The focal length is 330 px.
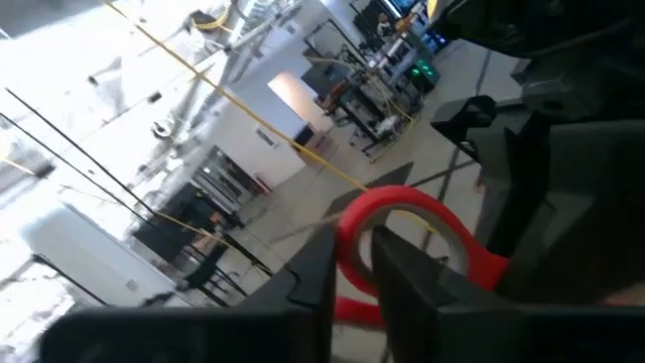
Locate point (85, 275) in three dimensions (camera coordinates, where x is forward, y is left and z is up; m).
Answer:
(3.277, 2.437, -0.925)

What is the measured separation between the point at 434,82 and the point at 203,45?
3595 millimetres

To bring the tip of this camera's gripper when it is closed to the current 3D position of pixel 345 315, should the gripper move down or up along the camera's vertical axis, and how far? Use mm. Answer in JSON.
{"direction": "down", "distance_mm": 26}

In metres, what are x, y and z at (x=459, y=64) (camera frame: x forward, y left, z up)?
(4.935, -2.040, 1.836)

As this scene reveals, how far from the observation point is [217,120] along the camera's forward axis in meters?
5.362

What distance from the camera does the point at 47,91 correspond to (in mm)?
3368

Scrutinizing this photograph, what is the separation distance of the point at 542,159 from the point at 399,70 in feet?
18.295

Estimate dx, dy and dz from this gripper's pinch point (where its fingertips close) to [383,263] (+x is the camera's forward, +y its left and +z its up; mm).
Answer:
(-20, -6, -3)

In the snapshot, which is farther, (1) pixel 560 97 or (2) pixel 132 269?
(2) pixel 132 269

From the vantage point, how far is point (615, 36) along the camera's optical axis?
0.102m

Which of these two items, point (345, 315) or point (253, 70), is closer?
point (345, 315)

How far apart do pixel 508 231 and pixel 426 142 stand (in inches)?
149.38

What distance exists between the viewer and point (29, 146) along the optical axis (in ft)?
11.200

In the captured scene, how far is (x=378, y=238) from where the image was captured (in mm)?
95

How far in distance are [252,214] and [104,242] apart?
266.3cm

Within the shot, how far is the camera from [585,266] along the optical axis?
0.106 meters

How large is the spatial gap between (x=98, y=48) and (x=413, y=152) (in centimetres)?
375.9

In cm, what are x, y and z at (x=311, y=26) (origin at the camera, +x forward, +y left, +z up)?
(551.0, 22.3, 267.9)

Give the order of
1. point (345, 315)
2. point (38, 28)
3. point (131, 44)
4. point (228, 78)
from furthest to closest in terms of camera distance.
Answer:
point (228, 78) → point (131, 44) → point (38, 28) → point (345, 315)

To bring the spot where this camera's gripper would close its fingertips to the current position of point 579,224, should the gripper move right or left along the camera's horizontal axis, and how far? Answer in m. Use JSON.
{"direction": "right", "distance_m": 0.071}

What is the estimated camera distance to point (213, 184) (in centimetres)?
515.8

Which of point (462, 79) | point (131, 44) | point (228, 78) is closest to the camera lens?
point (131, 44)

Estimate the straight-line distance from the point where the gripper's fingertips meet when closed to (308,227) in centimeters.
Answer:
436.8

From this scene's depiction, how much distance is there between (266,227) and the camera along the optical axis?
580.2 centimetres

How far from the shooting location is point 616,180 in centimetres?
9.7

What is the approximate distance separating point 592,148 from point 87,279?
414.9 centimetres

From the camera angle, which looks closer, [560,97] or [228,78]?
[560,97]
